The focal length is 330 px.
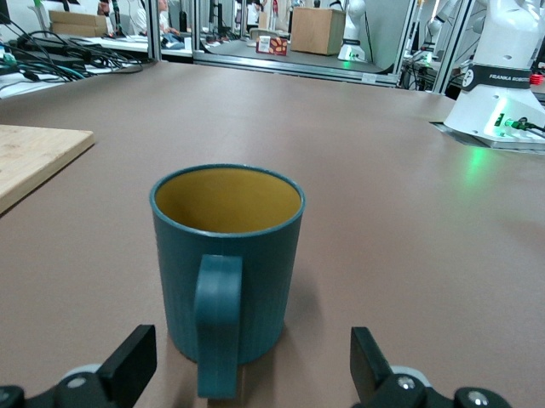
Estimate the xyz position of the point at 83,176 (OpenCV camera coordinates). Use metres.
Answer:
(-0.222, -0.036, 0.379)

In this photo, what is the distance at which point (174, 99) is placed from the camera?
78.2 centimetres

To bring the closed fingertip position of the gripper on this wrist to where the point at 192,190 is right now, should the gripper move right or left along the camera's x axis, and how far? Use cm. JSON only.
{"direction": "left", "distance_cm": 3.9}

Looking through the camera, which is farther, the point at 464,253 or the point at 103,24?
the point at 103,24

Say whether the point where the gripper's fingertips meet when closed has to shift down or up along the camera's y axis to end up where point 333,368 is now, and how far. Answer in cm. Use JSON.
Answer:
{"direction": "down", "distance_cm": 3.3}

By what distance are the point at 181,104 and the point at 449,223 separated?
0.601 m

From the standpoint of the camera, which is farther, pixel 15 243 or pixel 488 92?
pixel 488 92

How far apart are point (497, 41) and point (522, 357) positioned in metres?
0.704

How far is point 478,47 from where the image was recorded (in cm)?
70.9

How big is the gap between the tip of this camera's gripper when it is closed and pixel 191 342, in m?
0.038

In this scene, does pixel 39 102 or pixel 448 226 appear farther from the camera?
pixel 39 102

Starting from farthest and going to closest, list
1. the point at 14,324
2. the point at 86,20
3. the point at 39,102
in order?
the point at 86,20 → the point at 39,102 → the point at 14,324

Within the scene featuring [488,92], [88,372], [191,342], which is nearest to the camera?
[88,372]

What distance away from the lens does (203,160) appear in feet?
1.506

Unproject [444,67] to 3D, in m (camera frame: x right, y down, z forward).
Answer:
(0.649, -0.539, 1.257)

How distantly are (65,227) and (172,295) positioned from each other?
180 millimetres

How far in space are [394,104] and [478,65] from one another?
32.3 cm

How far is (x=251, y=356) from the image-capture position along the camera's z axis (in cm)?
18.5

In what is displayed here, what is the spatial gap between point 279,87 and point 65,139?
30.91 inches

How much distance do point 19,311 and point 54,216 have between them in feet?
0.395

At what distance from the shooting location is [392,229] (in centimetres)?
34.3

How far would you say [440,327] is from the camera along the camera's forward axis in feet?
0.752

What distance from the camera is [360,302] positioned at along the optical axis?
245 millimetres

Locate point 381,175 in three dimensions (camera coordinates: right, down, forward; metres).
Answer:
(0.154, -0.046, 0.476)

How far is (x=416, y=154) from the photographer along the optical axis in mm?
584

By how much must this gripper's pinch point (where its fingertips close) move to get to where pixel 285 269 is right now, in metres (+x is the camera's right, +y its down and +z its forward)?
(0.016, -0.030, 0.007)

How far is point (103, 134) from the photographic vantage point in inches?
20.16
